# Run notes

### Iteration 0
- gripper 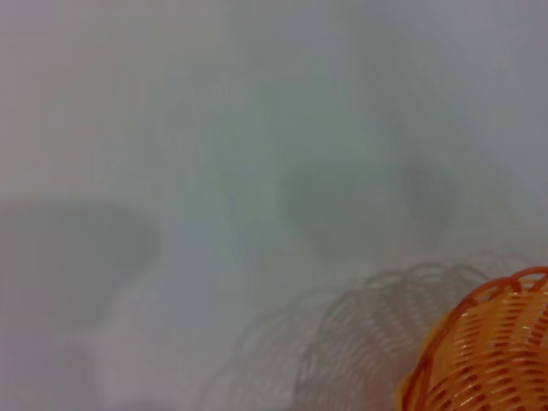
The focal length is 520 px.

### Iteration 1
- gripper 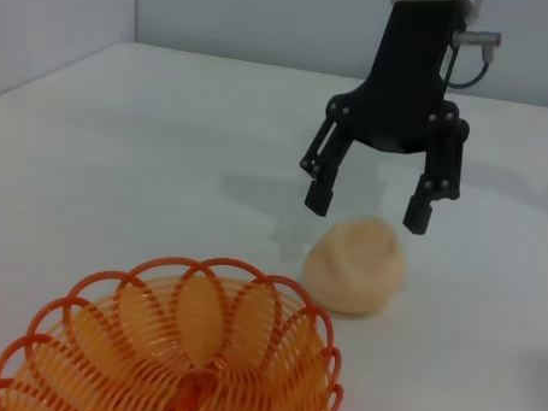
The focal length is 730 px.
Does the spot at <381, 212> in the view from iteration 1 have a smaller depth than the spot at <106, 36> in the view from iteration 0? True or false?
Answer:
false
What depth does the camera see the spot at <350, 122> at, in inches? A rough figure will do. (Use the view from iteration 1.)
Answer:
roughly 17 in
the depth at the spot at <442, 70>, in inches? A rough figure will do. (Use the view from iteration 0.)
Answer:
roughly 14 in
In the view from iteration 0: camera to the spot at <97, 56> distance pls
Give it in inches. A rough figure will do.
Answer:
roughly 9 in
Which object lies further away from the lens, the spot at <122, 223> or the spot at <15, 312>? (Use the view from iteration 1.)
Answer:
the spot at <122, 223>
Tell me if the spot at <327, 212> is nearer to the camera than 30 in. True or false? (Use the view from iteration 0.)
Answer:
true
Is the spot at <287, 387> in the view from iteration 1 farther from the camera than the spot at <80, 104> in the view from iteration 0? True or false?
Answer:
true
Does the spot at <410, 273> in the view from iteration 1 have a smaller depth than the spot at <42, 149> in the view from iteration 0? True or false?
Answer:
false
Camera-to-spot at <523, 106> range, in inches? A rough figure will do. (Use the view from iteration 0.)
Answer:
roughly 15 in
